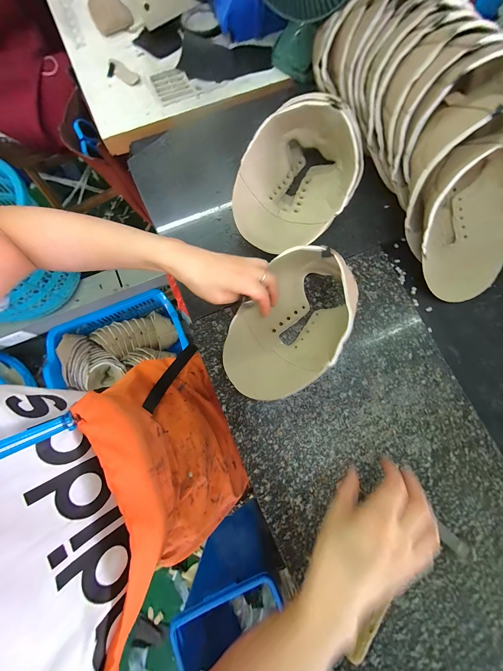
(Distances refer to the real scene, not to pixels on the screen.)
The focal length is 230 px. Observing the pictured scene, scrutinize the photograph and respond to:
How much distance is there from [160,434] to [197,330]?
164 millimetres

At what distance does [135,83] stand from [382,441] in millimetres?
790

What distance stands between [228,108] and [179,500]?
70.1cm

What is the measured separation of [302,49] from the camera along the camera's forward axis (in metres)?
0.441

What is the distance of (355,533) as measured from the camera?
0.216 metres

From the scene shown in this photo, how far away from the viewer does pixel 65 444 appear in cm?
19.5

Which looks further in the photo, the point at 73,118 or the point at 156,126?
the point at 73,118

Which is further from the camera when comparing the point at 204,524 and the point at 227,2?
the point at 227,2

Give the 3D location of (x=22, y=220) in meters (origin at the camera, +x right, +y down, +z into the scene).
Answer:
(-0.247, -0.124, 0.250)

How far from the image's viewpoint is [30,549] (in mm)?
153

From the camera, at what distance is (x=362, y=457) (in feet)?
1.094

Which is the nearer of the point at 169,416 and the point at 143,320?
the point at 169,416

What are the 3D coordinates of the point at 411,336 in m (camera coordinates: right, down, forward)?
(0.252, 0.002, 0.365)

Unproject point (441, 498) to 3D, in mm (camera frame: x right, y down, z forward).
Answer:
(267, 228, 325)

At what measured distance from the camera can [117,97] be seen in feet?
1.504

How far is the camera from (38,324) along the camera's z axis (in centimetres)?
86.0

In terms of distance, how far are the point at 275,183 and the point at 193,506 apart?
533mm

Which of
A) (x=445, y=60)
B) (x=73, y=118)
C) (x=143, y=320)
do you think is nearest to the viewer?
(x=445, y=60)

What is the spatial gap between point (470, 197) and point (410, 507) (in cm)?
44.4

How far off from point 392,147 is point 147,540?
0.552m

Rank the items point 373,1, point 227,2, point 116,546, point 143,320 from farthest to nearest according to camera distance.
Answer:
1. point 143,320
2. point 227,2
3. point 373,1
4. point 116,546

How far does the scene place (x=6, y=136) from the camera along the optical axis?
0.684m

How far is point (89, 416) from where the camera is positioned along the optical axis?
0.214m
